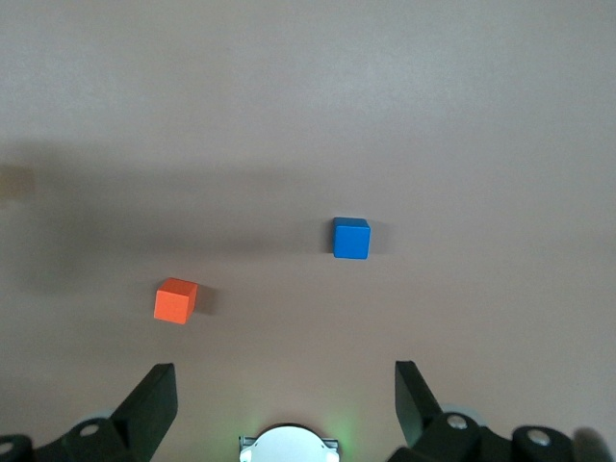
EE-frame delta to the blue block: right 73 mm, up 9 mm, forward 372 mm
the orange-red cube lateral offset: left 191 mm
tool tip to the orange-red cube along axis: 396 mm
